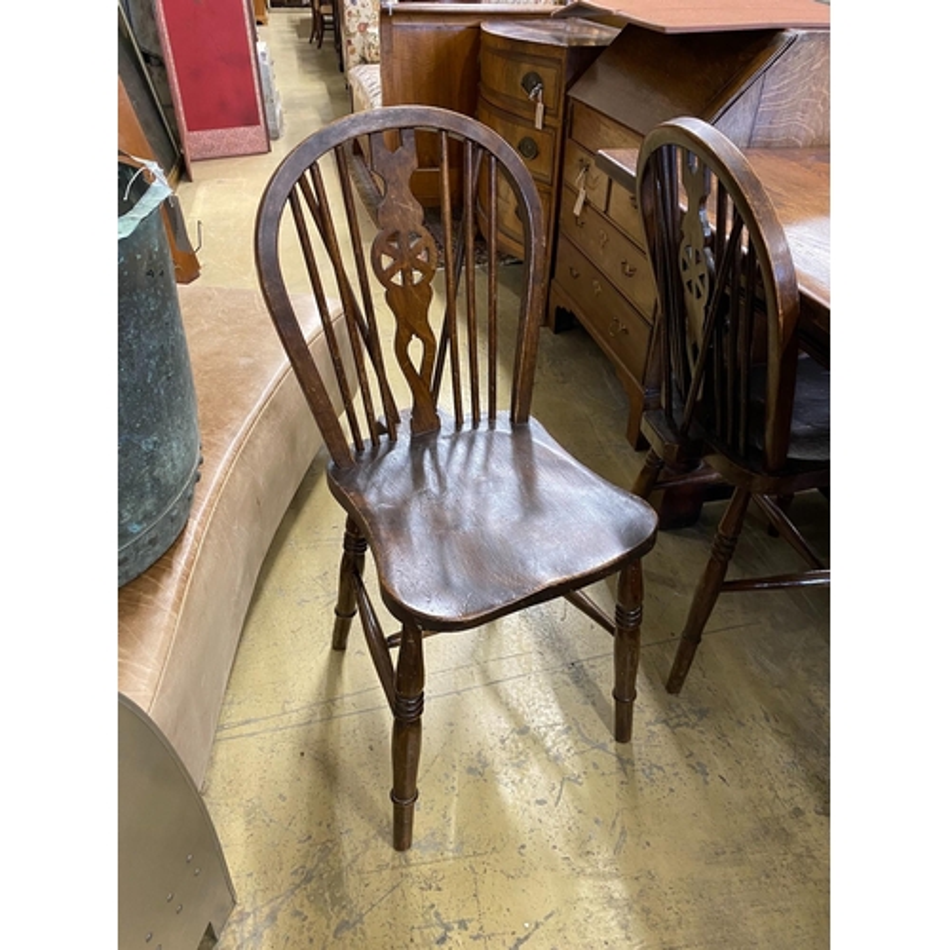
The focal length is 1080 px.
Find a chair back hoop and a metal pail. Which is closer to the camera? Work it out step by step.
Chair back hoop: pixel (403, 274), depth ≈ 148.9 cm
Metal pail: pixel (149, 382), depth ≈ 127.5 cm
Comparison: 127.5 < 148.9
Closer: metal pail
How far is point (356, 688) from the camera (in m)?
1.756
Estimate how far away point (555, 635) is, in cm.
185.7
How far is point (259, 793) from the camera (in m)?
1.598
